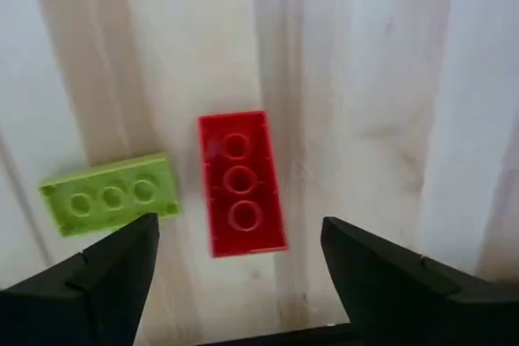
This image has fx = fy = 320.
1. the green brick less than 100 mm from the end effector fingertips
Yes
